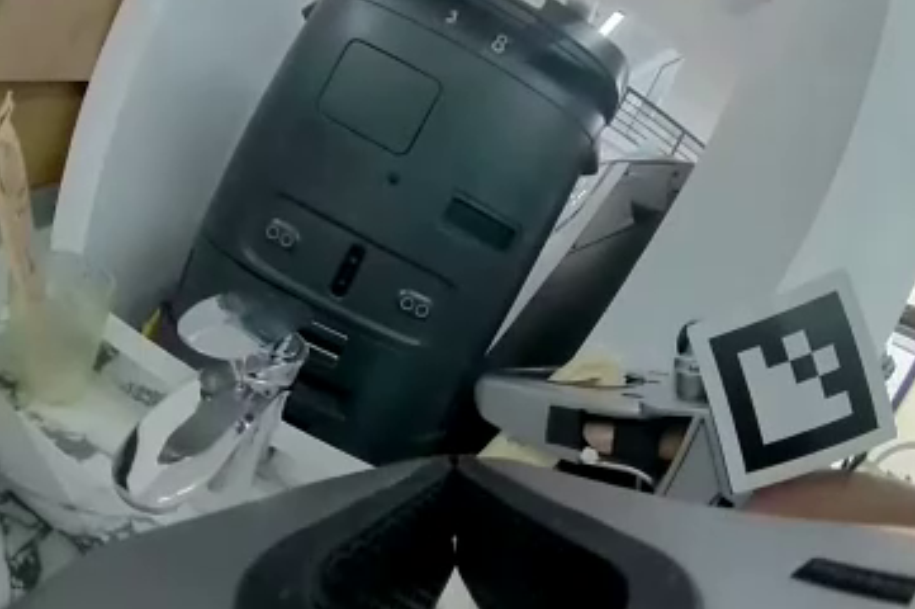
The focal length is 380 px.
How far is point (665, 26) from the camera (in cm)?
451.3
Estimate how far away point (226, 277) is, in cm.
57.1
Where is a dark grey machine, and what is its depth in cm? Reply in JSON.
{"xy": [419, 140], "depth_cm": 53.2}
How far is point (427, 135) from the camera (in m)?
0.53
